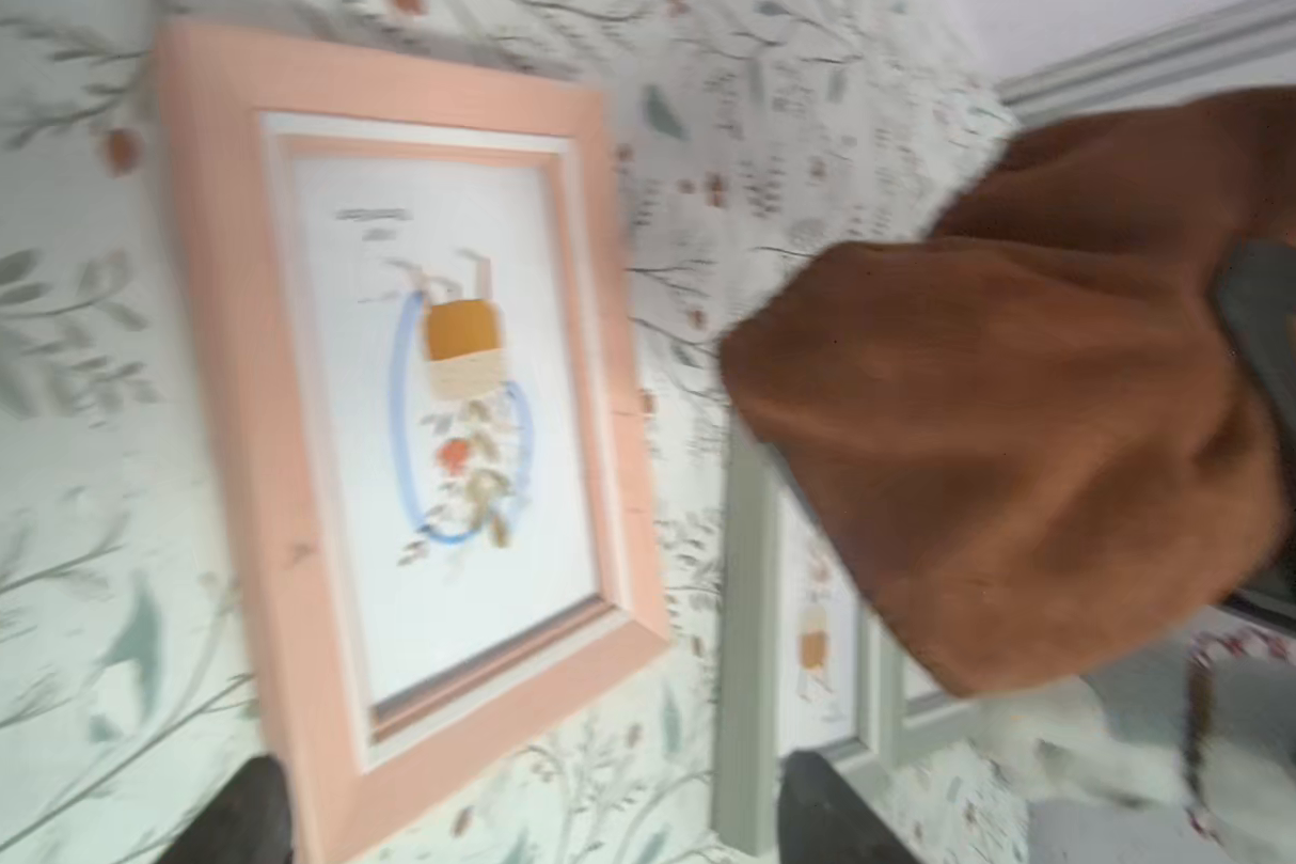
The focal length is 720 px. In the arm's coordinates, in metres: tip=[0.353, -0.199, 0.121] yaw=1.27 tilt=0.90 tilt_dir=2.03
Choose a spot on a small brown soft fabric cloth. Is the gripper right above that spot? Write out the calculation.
Small brown soft fabric cloth: at (1002, 402)
Where the gripper would land: (265, 651)
Error right in the picture ≈ 0.095 m
Error up in the picture ≈ 0.051 m
Picture right, in the arm's axes = (cos(yaw), sin(yaw)) = (cos(1.27), sin(1.27)) = (0.296, 0.955)
Picture up, in the arm's axes = (-sin(yaw), cos(yaw)) = (-0.955, 0.296)
Move = error right × picture right + error up × picture up = 0.095 × (0.296, 0.955) + 0.051 × (-0.955, 0.296) = (-0.021, 0.106) m
New position = tip + move = (0.353, -0.199) + (-0.021, 0.106) = (0.332, -0.093) m
Length of the move = √((-0.021)² + 0.106²) = 0.108 m
Lined up (within 0.02 m)? 0.108 ≥ 0.02, so no
